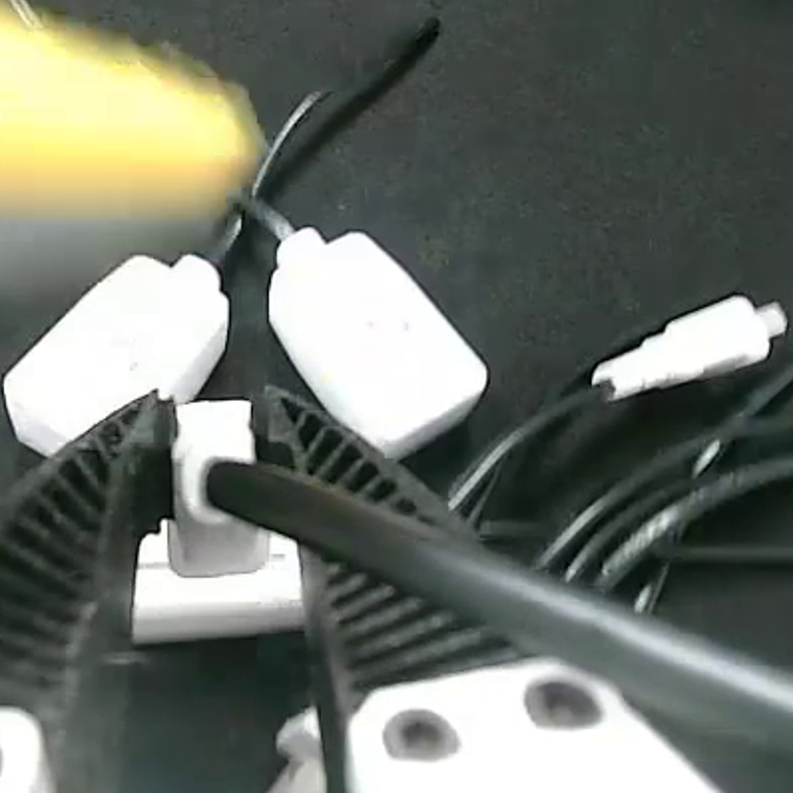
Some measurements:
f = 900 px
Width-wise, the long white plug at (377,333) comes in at 34 millimetres.
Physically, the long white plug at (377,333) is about 58 millimetres in length.
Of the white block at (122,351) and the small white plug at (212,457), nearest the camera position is the small white plug.
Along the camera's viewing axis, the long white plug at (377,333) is 199 millimetres out.
